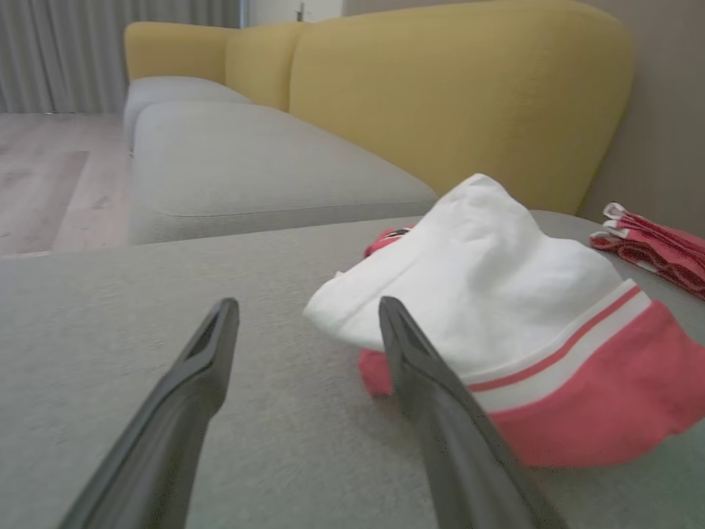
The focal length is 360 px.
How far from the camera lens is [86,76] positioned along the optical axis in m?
2.637

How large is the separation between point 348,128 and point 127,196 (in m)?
0.925

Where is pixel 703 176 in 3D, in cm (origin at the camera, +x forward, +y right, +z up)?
(69.8, 62.6, 15.7)

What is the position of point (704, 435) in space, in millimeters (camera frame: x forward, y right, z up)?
(217, 203, -99)

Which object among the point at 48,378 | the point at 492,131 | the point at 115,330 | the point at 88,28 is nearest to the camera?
the point at 48,378

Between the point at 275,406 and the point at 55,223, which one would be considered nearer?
the point at 275,406

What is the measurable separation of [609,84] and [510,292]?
0.727 metres

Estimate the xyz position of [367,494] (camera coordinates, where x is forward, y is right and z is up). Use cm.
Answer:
(14.8, 0.7, -9.8)

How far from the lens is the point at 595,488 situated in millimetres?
174

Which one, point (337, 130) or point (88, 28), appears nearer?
point (337, 130)

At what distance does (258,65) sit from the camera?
1.741 metres

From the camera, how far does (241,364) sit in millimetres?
195

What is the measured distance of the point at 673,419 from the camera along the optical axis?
167 millimetres

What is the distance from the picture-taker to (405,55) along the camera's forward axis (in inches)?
34.02

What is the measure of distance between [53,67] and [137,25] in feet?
3.283

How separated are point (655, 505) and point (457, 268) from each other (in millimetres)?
147

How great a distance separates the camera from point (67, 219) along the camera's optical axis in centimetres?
111.8

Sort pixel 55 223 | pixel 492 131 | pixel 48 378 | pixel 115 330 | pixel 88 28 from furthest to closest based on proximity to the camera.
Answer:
pixel 88 28 → pixel 55 223 → pixel 492 131 → pixel 115 330 → pixel 48 378

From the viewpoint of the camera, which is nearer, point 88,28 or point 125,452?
point 125,452

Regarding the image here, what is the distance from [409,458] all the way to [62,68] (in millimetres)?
3668

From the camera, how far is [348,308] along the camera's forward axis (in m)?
0.157

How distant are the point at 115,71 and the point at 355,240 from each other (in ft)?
11.202

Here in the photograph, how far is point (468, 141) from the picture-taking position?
0.726 m
